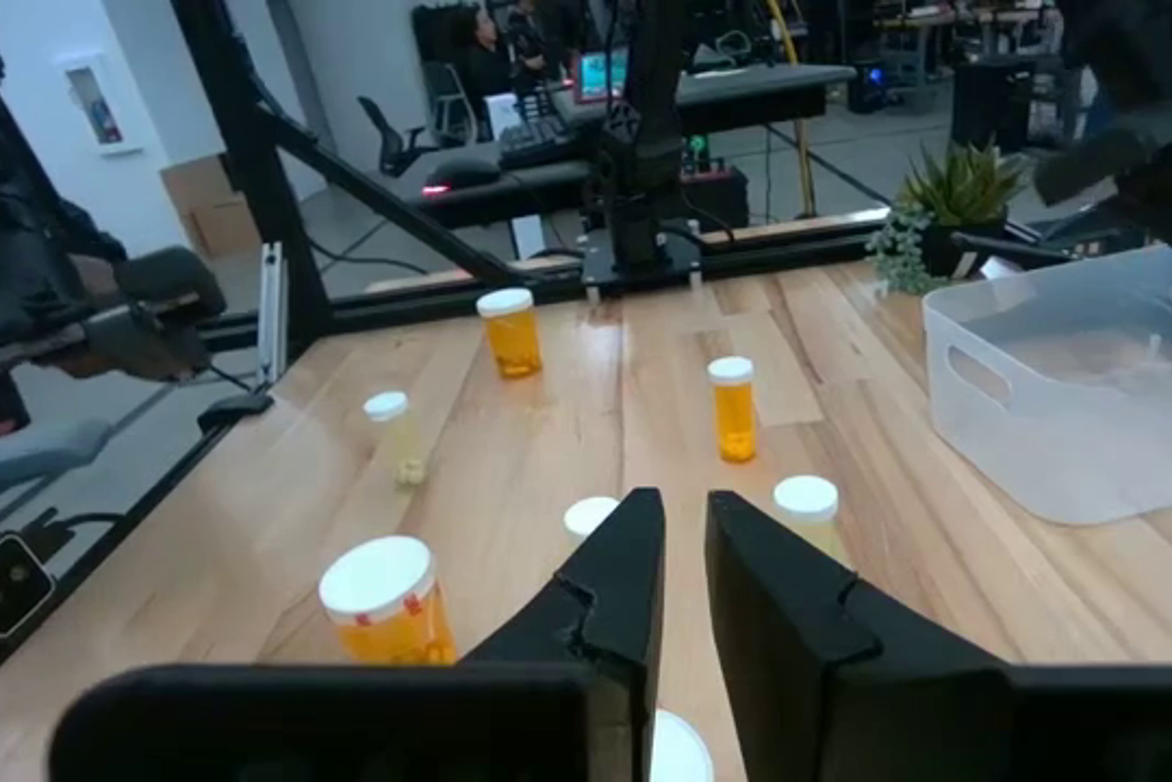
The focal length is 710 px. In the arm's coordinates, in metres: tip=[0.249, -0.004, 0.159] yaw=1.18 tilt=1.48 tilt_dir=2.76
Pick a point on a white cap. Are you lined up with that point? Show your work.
White cap: pixel (385, 572)
Going straight down, the gripper lands: below the image
Error right in the image ≈ -0.124 m
Error up in the image ≈ 0.132 m
Image right, in the arm's axes = (cos(yaw), sin(yaw)) = (cos(1.18), sin(1.18)) = (0.381, 0.925)
Image up, in the arm's axes = (-sin(yaw), cos(yaw)) = (-0.925, 0.381)
Move = error right × image right + error up × image up = -0.124 × (0.381, 0.925) + 0.132 × (-0.925, 0.381) = (-0.169, -0.064) m
New position = tip + move = (0.249, -0.004) + (-0.169, -0.064) = (0.080, -0.068) m
Distance to move = √((-0.169)² + (-0.064)²) = 0.181 m
Lined up (within 0.02 m)? 0.181 ≥ 0.02, so no
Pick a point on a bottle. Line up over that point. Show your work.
Bottle: pixel (385, 409)
Going straight down, the gripper lands: below the image
Error right in the image ≈ -0.178 m
Error up in the image ≈ 0.298 m
Image right, in the arm's axes = (cos(yaw), sin(yaw)) = (cos(1.18), sin(1.18)) = (0.381, 0.925)
Image up, in the arm's axes = (-sin(yaw), cos(yaw)) = (-0.925, 0.381)
Move = error right × image right + error up × image up = -0.178 × (0.381, 0.925) + 0.298 × (-0.925, 0.381) = (-0.343, -0.051) m
New position = tip + move = (0.249, -0.004) + (-0.343, -0.051) = (-0.094, -0.055) m
Distance to move = √((-0.343)² + (-0.051)²) = 0.347 m
Already lined up (within 0.02 m)? 0.347 ≥ 0.02, so no
